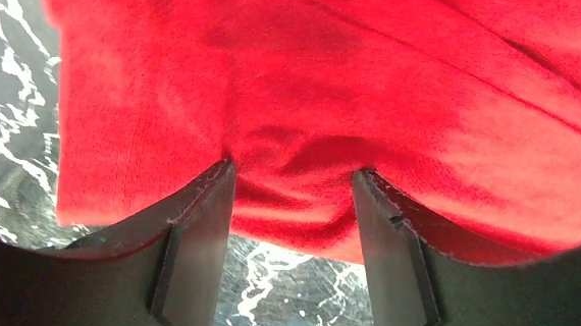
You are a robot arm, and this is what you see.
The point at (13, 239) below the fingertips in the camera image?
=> Yes.
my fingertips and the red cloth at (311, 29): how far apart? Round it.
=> It's 6cm.
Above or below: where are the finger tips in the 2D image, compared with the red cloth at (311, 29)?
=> In the 2D image, the finger tips are below the red cloth at (311, 29).
